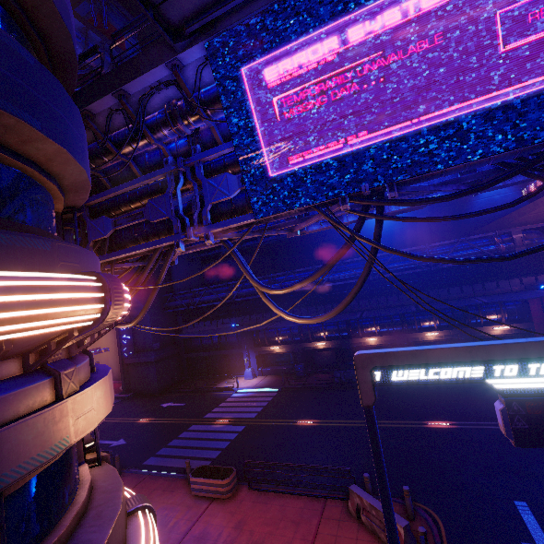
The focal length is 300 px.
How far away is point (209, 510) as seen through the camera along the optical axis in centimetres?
1294

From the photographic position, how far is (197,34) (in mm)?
7139

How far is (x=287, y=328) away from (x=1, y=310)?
2982 centimetres

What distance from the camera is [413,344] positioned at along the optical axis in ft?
90.1

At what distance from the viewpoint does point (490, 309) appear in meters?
25.0

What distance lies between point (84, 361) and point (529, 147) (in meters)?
10.1

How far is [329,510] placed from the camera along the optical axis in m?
11.9

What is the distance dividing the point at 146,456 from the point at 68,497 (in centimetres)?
1661

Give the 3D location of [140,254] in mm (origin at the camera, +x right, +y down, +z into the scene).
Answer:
(-4801, -673, 10721)

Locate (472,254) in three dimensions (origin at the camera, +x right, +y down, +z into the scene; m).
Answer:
(16.24, -1.50, 24.01)

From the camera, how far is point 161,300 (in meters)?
35.9

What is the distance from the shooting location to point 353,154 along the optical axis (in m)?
6.64

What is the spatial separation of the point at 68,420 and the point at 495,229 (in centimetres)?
3423

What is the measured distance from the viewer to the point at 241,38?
661cm

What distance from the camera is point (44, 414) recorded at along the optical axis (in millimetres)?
3869

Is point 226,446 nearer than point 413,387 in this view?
Yes

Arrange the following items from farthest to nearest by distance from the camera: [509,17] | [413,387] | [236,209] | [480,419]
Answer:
[413,387] > [480,419] > [236,209] > [509,17]

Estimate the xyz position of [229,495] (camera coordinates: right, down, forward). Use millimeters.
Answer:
(-1914, 9945, 13440)

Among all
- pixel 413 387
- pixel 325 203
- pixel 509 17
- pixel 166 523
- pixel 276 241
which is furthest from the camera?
pixel 276 241

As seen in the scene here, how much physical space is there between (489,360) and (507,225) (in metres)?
29.5

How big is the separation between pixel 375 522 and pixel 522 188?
35.4 m

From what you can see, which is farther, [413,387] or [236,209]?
[413,387]

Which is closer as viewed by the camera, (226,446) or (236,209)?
(236,209)
